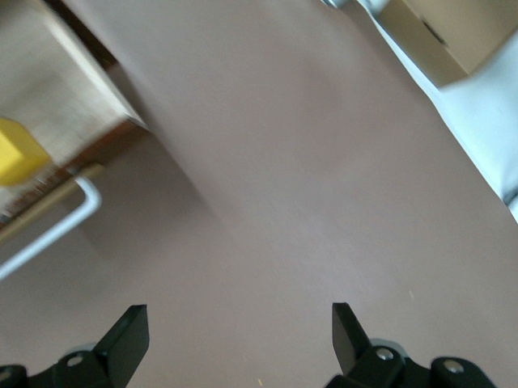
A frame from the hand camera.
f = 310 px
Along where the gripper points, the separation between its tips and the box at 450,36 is 263 millimetres.
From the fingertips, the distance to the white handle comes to 242 millimetres.
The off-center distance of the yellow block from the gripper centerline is 219 millimetres left.
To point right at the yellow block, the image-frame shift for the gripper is up.
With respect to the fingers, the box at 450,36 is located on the right.
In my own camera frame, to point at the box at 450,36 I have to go up.
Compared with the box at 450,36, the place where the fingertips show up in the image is lower.
